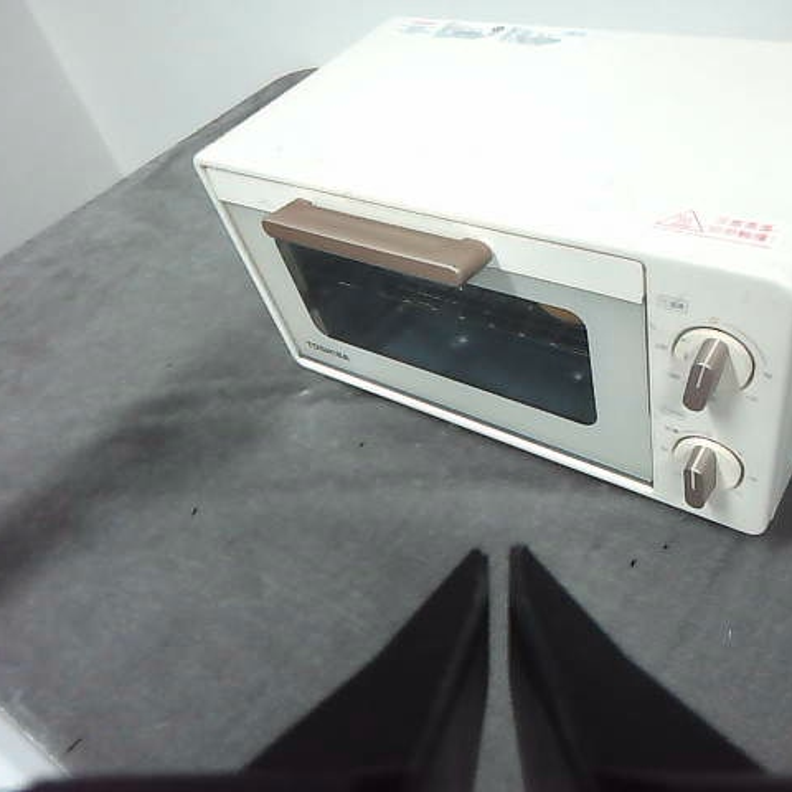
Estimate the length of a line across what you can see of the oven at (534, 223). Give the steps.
Physical size ≈ 26.3 cm
Edge pixels: (459, 425), (606, 34)
Apparent size = sqrt((606 - 459)^2 + (425 - 34)^2) = 418 px
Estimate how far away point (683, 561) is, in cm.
43.4
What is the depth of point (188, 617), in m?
0.464
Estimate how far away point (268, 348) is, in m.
0.636
